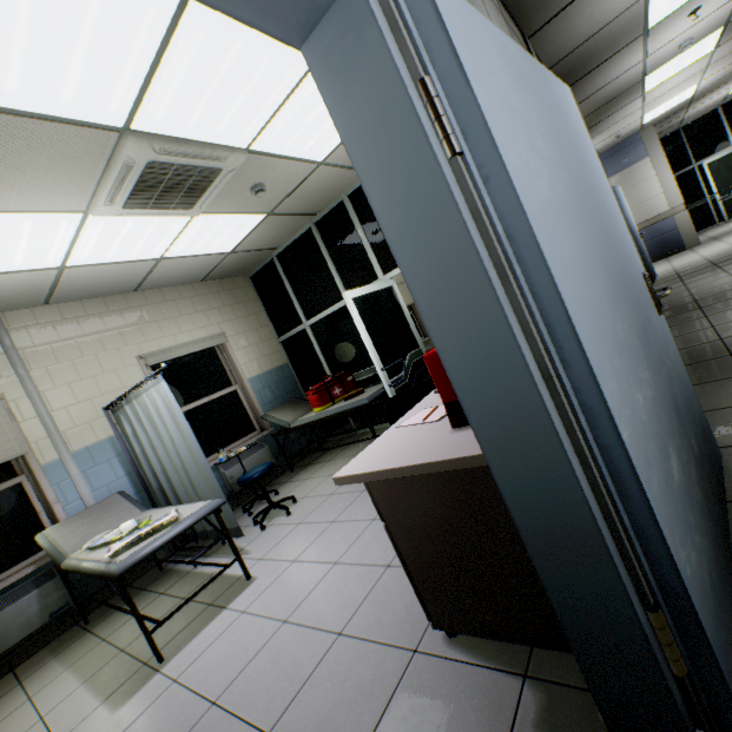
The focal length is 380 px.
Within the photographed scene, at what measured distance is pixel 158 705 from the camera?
83.0 inches

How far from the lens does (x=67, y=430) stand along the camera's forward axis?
4245mm

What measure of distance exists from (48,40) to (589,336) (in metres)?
2.70

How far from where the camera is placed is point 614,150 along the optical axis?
32.7 feet

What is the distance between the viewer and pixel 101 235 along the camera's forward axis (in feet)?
11.7

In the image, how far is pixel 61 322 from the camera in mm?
4504

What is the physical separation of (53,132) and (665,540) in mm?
3490

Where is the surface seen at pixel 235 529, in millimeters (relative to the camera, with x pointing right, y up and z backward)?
(-1218, -1528, -3530)

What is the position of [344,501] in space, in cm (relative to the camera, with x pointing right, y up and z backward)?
(-21, -134, -374)

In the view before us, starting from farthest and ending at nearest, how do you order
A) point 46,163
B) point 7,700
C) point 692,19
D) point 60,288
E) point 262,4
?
1. point 692,19
2. point 60,288
3. point 7,700
4. point 46,163
5. point 262,4

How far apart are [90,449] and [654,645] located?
517cm

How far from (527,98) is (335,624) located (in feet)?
8.32

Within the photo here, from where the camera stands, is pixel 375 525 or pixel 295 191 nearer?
pixel 375 525

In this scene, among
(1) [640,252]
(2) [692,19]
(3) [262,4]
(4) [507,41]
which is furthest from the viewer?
(1) [640,252]

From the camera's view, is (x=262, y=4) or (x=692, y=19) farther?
(x=692, y=19)

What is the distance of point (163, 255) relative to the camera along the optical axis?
178 inches

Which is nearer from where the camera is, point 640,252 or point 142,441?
point 142,441

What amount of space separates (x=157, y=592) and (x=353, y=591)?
98.7 inches

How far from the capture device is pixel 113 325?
4.90 m

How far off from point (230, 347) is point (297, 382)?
4.46ft

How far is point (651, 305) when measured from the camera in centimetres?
173

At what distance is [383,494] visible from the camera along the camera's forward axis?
1.60 m

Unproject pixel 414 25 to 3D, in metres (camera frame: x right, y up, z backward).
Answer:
(0.11, 0.79, -0.87)
